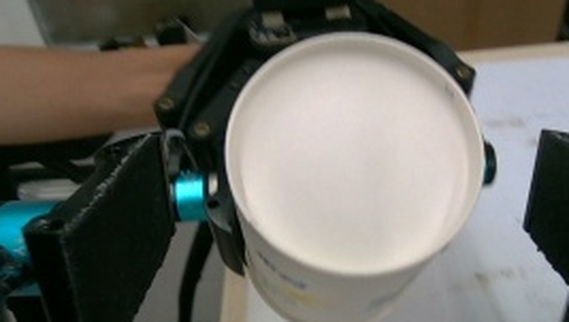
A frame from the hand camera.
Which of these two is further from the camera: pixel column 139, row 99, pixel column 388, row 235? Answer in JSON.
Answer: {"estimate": "pixel column 139, row 99"}
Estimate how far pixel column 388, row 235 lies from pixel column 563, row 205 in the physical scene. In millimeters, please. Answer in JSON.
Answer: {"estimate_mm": 37}
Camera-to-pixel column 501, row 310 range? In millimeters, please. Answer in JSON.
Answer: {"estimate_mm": 249}
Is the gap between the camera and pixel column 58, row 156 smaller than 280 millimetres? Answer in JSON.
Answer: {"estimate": false}
